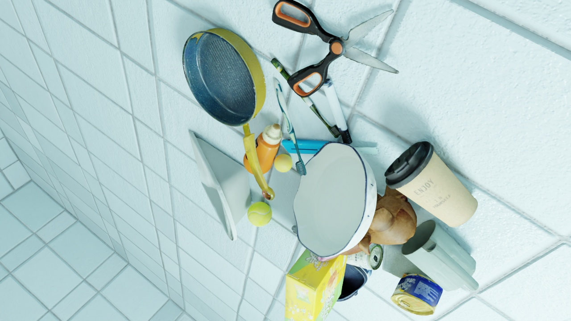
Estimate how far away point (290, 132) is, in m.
0.766
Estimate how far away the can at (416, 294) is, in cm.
81.9
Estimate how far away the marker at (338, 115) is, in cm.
71.4
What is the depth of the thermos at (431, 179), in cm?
64.6
